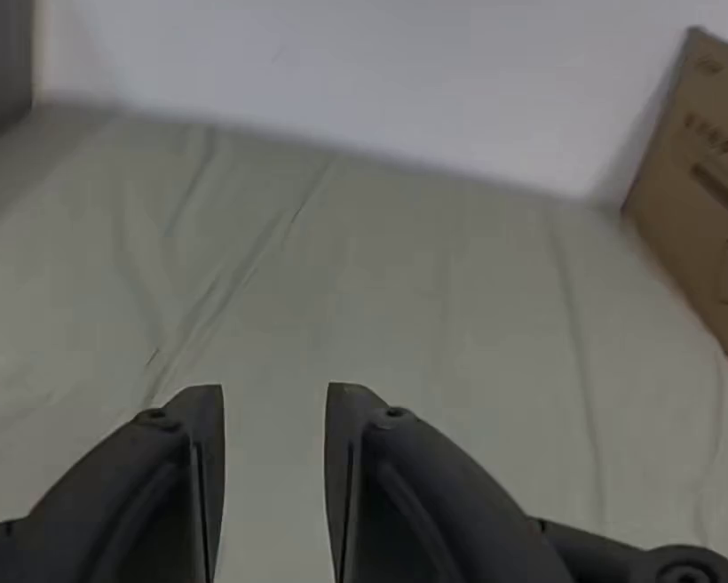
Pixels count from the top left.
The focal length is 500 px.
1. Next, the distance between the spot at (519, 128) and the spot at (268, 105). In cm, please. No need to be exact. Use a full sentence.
The spot at (519, 128) and the spot at (268, 105) are 59 cm apart.
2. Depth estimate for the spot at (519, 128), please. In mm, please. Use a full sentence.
The spot at (519, 128) appears at a camera distance of 1121 mm.
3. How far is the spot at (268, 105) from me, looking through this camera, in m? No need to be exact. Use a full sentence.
The camera is separated from the spot at (268, 105) by 1.03 m.
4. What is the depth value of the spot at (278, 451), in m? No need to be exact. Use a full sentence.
The spot at (278, 451) has a depth from the camera of 0.53 m.
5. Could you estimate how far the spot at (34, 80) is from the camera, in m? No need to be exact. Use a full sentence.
The range from the camera to the spot at (34, 80) is 0.93 m.
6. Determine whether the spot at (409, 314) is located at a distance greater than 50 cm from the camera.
Yes
